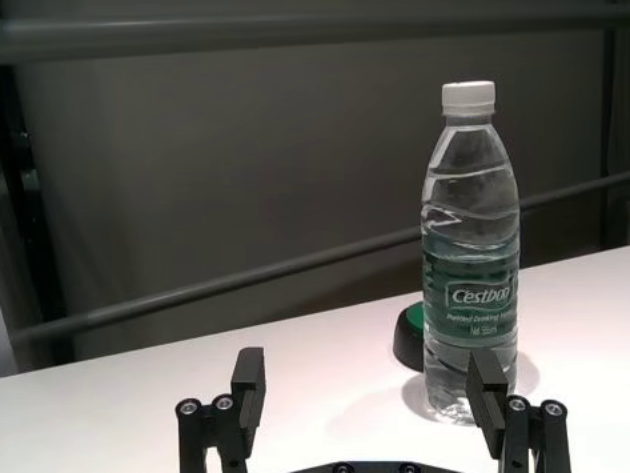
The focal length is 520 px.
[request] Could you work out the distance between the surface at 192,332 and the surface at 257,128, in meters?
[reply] 0.388 meters
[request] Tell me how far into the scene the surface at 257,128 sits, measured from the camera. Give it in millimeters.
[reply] 914 millimeters
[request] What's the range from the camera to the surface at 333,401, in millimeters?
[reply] 396 millimeters
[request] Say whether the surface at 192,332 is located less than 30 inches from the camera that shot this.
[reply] no
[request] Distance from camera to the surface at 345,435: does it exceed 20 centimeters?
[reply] yes
